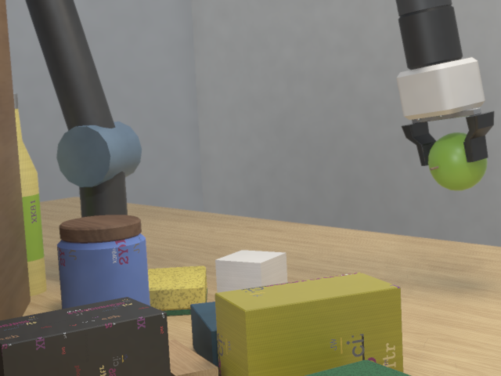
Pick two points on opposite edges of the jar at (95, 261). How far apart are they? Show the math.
Actual size ≈ 8.3 cm
Edge pixels: (59, 264), (146, 258)
Size in the image = √((146 - 59)² + (264 - 258)²) = 87 px
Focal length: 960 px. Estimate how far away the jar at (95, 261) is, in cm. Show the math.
Depth = focal length × actual size / size in the image = 960 × 8.3 / 87 = 91.6 cm
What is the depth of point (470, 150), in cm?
96.3
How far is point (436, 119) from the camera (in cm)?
100.4
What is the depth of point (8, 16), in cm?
390.3
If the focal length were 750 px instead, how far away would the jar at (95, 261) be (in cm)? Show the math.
Depth = focal length × actual size / size in the image = 750 × 8.3 / 87 = 71.6 cm
